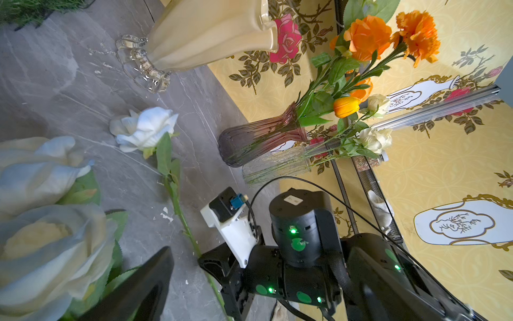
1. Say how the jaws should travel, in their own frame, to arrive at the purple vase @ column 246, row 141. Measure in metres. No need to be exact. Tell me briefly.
Move 0.03 m left, 0.08 m down and 0.35 m forward.
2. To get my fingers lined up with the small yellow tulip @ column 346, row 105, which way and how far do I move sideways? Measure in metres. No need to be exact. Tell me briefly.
0.16 m right or so.
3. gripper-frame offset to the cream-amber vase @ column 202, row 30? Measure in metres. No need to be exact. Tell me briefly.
Shift 0.07 m left, 0.12 m up and 0.22 m forward.
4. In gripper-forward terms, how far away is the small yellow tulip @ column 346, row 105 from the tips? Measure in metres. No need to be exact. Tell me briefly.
Approximately 0.27 m.
